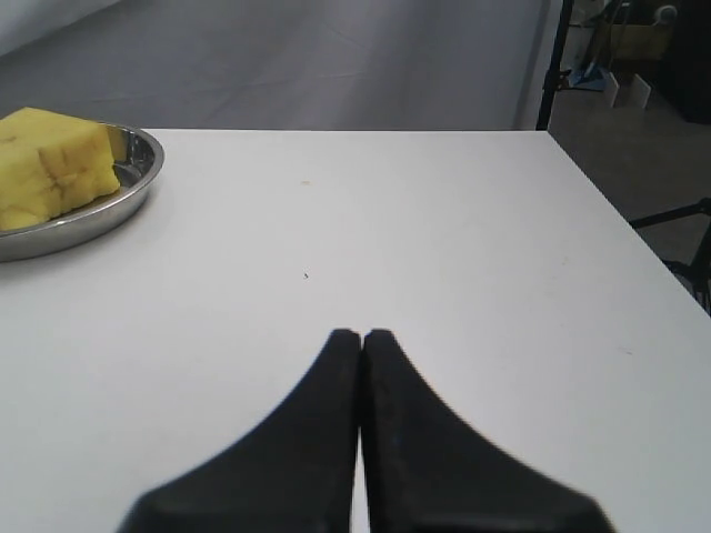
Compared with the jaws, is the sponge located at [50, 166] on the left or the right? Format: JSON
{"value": "left"}
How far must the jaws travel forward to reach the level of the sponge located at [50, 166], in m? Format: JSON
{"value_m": 0.346}
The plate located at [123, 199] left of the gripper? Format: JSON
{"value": true}
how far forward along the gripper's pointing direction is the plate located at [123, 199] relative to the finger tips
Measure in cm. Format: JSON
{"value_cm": 33.5}
